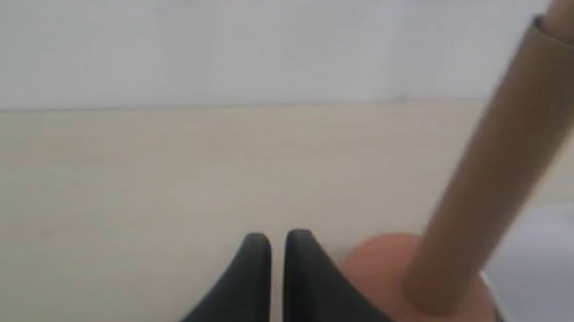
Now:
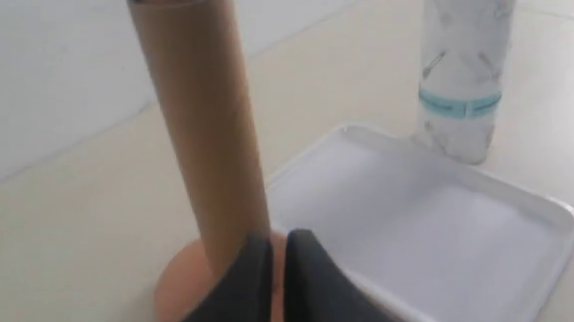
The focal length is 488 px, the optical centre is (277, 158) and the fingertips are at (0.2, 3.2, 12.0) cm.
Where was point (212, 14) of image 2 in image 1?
out of view
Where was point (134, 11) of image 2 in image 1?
[529, 34]
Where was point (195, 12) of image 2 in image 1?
out of view
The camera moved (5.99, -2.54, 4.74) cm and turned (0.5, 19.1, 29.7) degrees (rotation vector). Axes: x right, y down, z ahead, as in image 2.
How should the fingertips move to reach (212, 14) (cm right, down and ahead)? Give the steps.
Same point in image 1: out of view, so can't triangulate
Depth ≈ 22.5 cm
Right of the camera = (x - centre x) * depth / focal length = (212 - 277) * 22.5 / 488 = -3.0 cm
Down from the camera = (y - centre y) * depth / focal length = (14 - 158) * 22.5 / 488 = -6.6 cm
Offset = (right, down, depth) - fingertips = (-3.0, -6.6, 22.5) - (0.2, 3.2, 12.0) = (-3.2, -9.8, 10.5) cm
Between the fingers? no
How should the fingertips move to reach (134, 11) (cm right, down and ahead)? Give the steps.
Same point in image 1: (529, 34)
Lens distortion: small
Without the rotation = (529, 34) rotated by (-0.5, -19.1, -29.7) degrees = (271, -12)
Parallax in x = 271 - 134 = 137 px
Pixels from centre = 271 - 277 = -6 px
Depth = (focal length * move right - pixels from centre * move ahead) / parallax = (488 * 5.99 - (-6) * 4.74) / 137 = (2923.12 - (-28.44)) / 137 = 2951.56 / 137 = 21.5 cm
Right of the camera = (x - centre x) * depth / focal length = (134 - 277) * 21.5 / 488 = -6.3 cm
Down from the camera = (y - centre y) * depth / focal length = (11 - 158) * 21.5 / 488 = -6.5 cm
Offset = (right, down, depth) - fingertips = (-6.3, -6.5, 21.5) - (0.2, 3.2, 12.0) = (-6.5, -9.7, 9.5) cm
Between the fingers? no
